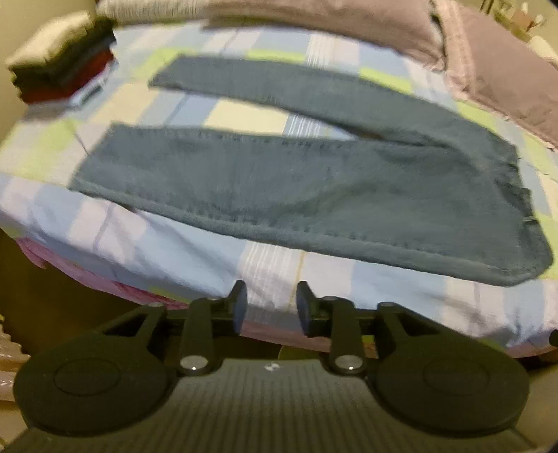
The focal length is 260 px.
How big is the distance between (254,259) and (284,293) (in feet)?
0.184

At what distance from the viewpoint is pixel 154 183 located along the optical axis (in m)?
0.371

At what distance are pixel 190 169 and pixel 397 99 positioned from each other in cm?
46.9

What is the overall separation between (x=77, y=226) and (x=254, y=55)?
55.2cm

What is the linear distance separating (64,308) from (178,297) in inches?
31.74

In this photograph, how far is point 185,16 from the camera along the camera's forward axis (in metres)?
0.642

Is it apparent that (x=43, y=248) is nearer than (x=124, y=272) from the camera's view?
No

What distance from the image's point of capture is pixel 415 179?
387 mm

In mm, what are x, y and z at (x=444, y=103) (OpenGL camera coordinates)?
(430, 313, -535)

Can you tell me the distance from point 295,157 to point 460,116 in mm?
473

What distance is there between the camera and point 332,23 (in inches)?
23.41

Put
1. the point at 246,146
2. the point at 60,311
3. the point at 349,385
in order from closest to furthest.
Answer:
the point at 349,385, the point at 246,146, the point at 60,311

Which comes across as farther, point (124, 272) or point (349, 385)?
point (124, 272)

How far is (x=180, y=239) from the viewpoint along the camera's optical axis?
0.336 m

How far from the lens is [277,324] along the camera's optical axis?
35.4 cm

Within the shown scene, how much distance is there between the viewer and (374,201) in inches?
14.59

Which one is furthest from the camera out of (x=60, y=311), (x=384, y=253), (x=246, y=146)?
(x=60, y=311)

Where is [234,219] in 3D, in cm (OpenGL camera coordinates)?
(-6.0, 0.9, -35.3)

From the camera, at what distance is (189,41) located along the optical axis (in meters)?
0.602

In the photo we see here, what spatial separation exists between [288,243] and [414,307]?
0.628 ft

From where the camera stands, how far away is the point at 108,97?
480 mm

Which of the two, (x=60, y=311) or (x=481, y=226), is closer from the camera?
(x=481, y=226)

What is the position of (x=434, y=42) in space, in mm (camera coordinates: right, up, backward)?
(479, 552, -553)
